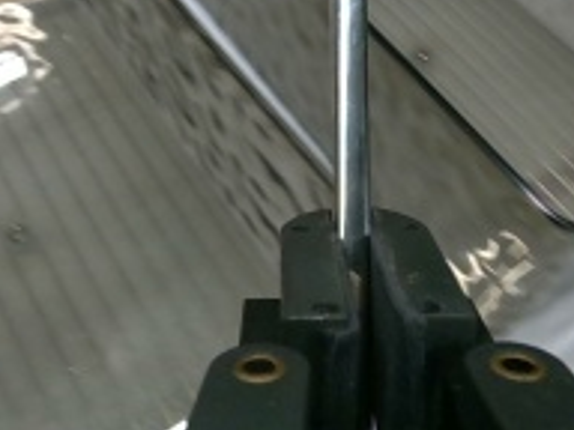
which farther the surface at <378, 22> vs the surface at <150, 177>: surface at <378, 22>
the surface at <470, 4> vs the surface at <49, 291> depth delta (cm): 10.8
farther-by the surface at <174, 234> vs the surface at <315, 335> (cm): 16.6
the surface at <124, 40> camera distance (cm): 27.8
